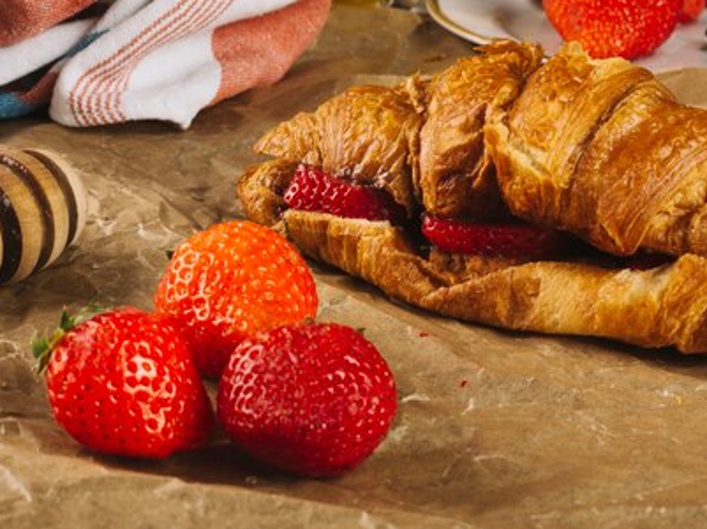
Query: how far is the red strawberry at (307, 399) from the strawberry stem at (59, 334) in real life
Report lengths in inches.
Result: 2.0
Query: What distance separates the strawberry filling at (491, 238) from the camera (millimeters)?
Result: 533
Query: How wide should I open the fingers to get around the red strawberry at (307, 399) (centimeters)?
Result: 3.4
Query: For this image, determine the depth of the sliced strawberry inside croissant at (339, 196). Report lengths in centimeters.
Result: 55.4
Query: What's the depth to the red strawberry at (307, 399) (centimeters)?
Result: 45.6
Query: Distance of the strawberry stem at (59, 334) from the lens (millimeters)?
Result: 468
